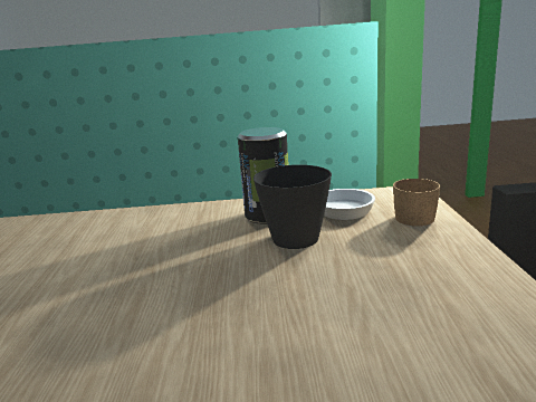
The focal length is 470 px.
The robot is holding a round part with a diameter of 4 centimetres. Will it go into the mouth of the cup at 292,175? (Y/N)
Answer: Y
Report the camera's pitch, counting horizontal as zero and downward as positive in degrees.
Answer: 20
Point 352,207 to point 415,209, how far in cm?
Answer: 10
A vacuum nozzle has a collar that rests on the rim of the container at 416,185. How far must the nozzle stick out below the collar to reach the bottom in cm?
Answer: 4
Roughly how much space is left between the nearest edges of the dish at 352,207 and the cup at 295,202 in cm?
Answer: 4
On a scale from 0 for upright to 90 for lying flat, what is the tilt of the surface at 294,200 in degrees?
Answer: 11
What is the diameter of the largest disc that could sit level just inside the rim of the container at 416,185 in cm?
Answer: 6
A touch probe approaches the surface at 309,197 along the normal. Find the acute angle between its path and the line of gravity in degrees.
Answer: 79
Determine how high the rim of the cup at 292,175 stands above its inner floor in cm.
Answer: 8
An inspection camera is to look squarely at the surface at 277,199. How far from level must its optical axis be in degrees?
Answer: 11
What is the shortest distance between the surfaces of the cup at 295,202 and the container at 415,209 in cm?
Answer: 10
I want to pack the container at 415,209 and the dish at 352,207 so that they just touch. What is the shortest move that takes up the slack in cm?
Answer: 3
